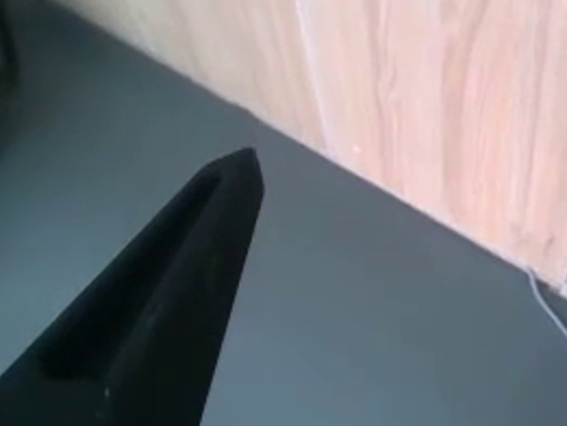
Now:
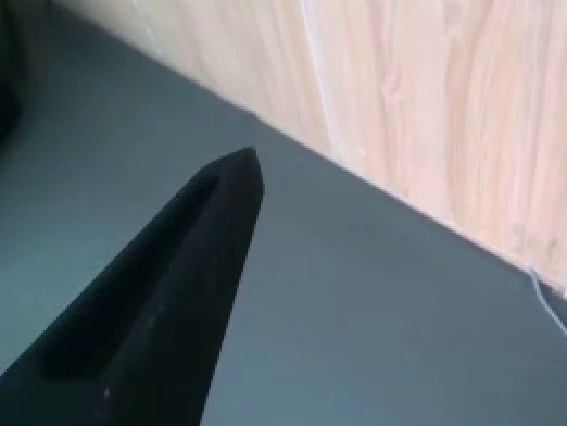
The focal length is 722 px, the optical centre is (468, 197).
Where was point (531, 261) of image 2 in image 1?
[528, 259]
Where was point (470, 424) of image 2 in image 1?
[467, 423]
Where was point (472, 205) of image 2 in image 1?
[469, 203]
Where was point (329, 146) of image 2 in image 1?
[324, 144]
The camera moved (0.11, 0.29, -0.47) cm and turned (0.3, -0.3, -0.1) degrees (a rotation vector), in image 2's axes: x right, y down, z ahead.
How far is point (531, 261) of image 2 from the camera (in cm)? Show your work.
Same point in image 1: (528, 259)
Lens distortion: small
With the camera's turn undone = (528, 259) rotated by (-0.3, 0.3, 0.1) degrees = (532, 263)
Disparity in y = 263 − 261 = 2 px, too small to triangulate
Estimated depth ≈ 104.9 cm
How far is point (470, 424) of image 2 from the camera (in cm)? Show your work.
Same point in image 1: (467, 423)
Lens distortion: small
With the camera's turn undone = (467, 423) rotated by (-0.3, 0.3, 0.1) degrees = (470, 427)
Disparity in y = 427 − 424 = 3 px, too small to triangulate
Estimated depth ≈ 101.6 cm
